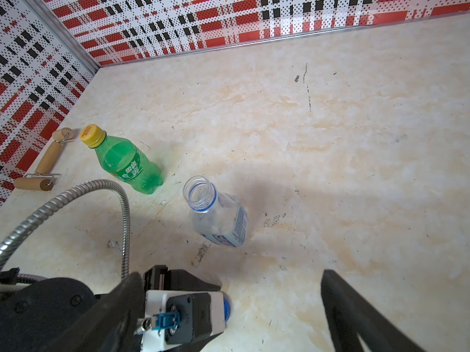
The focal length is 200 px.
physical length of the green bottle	16.0 centimeters
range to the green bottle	32.6 centimeters
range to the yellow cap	28.6 centimeters
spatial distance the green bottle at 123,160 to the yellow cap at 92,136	5.6 centimeters
